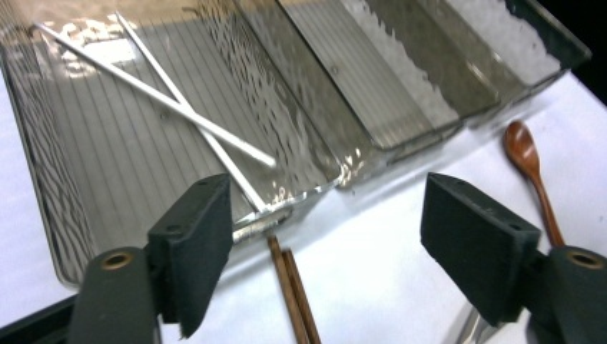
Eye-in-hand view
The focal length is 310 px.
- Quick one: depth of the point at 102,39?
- 28.1 cm.
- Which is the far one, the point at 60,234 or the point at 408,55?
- The point at 408,55.
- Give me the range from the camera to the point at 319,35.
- 36.4 cm.
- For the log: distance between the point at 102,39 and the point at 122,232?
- 18.6 cm.
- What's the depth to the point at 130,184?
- 23.0 cm.
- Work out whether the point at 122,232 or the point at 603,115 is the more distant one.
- The point at 603,115.
